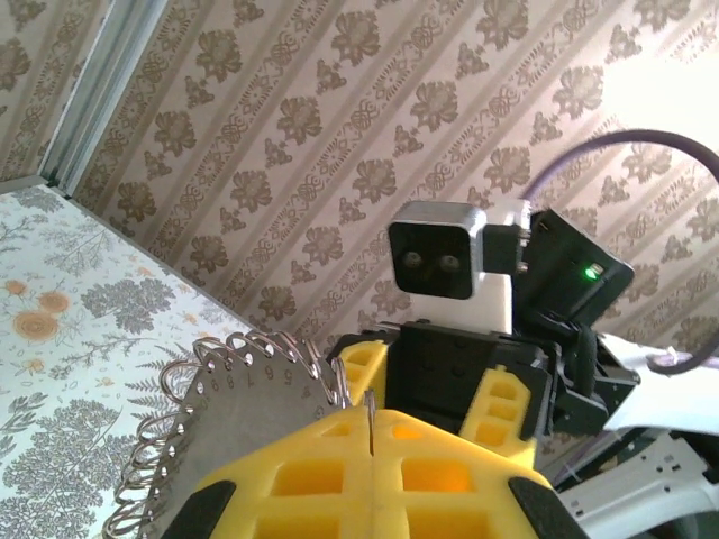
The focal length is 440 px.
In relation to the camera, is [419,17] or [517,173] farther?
[517,173]

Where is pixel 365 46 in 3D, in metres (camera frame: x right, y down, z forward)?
(0.003, -0.304, 0.591)

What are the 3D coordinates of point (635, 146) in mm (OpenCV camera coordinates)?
(382, -174, 609)

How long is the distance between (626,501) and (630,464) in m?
0.036

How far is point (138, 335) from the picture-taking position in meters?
0.538

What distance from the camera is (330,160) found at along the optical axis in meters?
0.653

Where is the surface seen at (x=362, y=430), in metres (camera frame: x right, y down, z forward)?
(0.000, 0.029, 0.080)

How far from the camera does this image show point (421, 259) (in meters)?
0.205

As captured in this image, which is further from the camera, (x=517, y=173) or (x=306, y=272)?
(x=306, y=272)

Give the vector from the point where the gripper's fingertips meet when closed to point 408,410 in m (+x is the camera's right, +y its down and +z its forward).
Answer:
(0.022, 0.039, 0.135)

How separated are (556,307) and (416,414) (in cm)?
11.2

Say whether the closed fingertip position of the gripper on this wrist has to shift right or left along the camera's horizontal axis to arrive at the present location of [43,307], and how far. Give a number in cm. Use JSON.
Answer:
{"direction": "left", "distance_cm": 35.8}

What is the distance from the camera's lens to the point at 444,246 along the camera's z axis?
0.195m

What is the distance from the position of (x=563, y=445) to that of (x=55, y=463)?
2.627 feet

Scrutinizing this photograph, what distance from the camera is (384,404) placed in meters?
0.223

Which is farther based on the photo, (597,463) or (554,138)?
(597,463)

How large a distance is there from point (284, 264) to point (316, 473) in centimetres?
66.6

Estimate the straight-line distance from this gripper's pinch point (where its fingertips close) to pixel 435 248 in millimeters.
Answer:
118

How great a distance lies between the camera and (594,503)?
44.2 centimetres

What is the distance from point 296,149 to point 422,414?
514mm

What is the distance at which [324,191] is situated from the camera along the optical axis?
67.2cm

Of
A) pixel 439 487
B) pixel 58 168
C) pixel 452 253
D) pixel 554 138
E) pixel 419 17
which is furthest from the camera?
pixel 58 168

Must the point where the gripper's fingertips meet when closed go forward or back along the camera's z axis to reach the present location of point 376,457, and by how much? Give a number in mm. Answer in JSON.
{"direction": "back", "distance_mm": 24}

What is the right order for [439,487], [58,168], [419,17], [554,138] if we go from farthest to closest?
[58,168], [554,138], [419,17], [439,487]

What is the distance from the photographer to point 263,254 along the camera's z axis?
0.722 meters

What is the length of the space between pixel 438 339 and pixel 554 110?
51.3 cm

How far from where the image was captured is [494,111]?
1.996 feet
